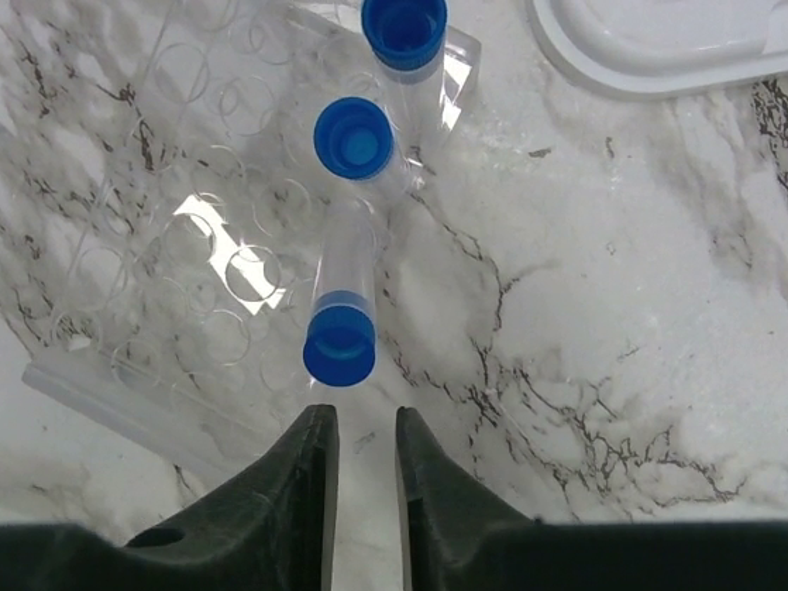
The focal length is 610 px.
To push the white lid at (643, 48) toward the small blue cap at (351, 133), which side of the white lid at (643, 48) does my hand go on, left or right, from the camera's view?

right

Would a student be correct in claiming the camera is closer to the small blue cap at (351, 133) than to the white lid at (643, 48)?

yes

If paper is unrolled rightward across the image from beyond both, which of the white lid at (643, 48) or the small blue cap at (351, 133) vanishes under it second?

the white lid

